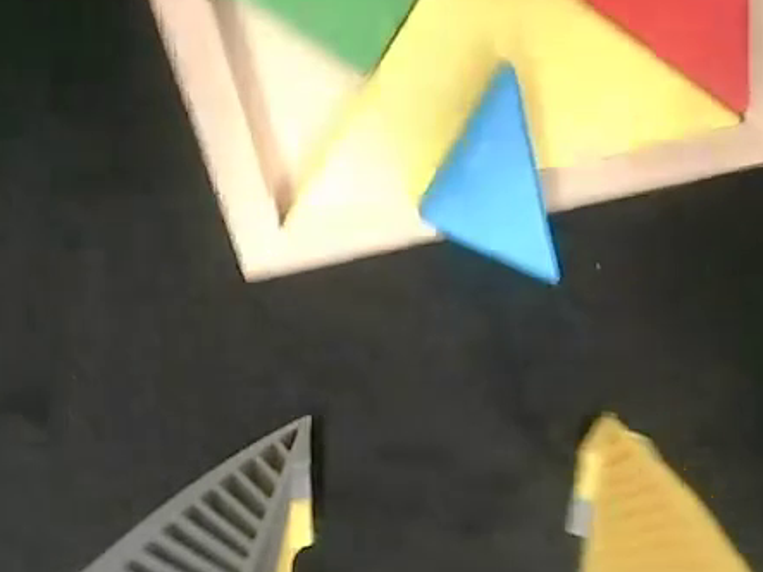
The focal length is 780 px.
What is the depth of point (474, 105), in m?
0.155
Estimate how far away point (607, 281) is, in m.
0.183
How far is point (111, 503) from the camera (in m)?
0.209
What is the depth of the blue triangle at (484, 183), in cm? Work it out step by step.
True span ~ 2.4 cm
Opposite edges: (422, 197), (538, 171)
Apparent span = sqrt((538 - 422)**2 + (197 - 171)**2) = 119 px
Depth = focal length * true span / apparent span = 780 * 2.4 / 119 = 15.7 cm
